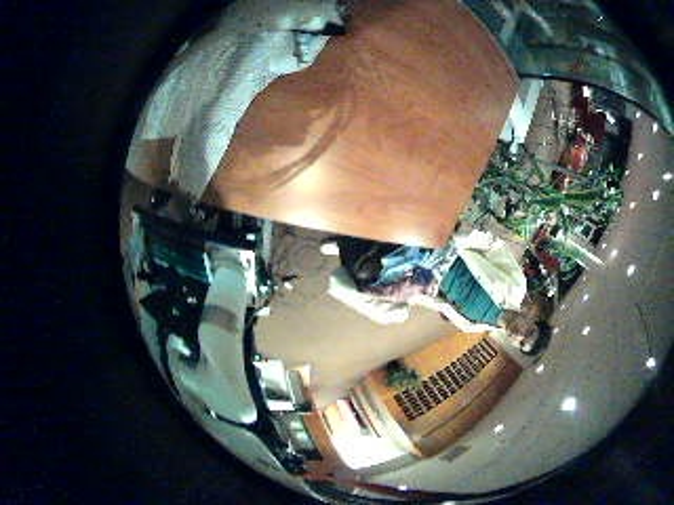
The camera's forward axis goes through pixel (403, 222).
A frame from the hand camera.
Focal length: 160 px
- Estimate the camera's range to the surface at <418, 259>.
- 647 millimetres
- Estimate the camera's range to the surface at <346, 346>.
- 1889 millimetres
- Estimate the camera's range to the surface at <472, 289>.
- 757 millimetres
